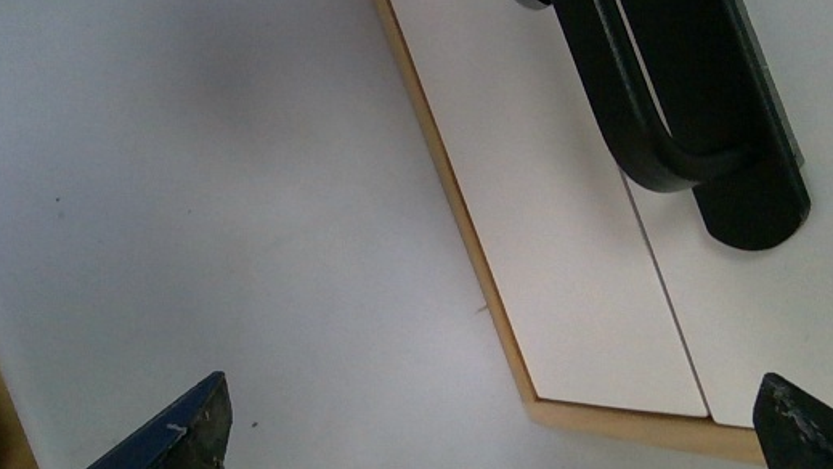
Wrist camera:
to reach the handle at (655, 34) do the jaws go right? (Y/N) Y
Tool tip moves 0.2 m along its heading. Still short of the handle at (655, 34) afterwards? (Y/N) N
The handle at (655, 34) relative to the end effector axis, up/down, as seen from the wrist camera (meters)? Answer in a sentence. Nudge it 0.038 m up.
